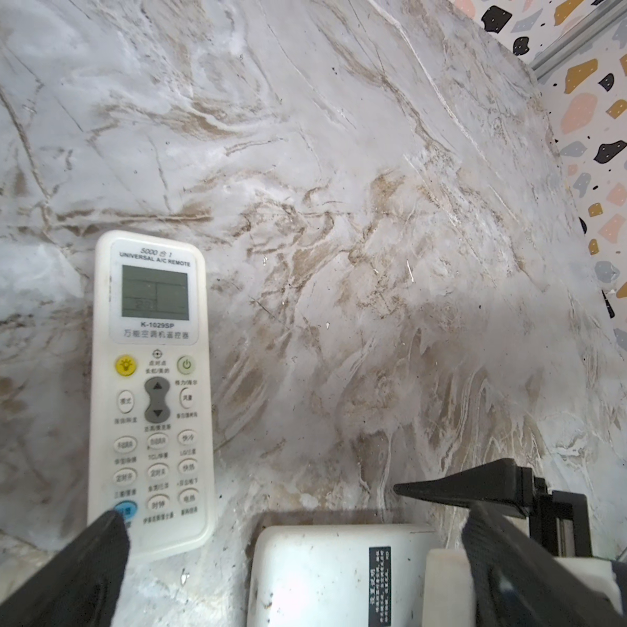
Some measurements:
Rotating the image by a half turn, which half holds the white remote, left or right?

right

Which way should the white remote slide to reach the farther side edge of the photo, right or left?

right

